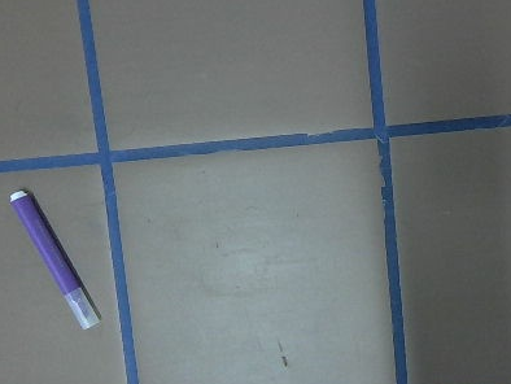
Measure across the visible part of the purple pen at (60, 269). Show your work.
Actual size ≈ 13.3 cm
Endpoints: (17, 192), (92, 326)
Size in pixels = √((92 - 17)² + (326 - 192)²) = 154 px
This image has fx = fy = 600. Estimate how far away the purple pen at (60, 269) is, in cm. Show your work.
Distance = focal length × actual size / size in pixels = 600 × 13.3 / 154 = 51.8 cm
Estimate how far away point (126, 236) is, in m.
0.531
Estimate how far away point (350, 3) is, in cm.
50.1
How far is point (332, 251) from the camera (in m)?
0.526
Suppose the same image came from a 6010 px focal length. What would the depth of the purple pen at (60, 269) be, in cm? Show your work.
Distance = focal length × actual size / size in pixels = 6010 × 13.3 / 154 = 519.0 cm
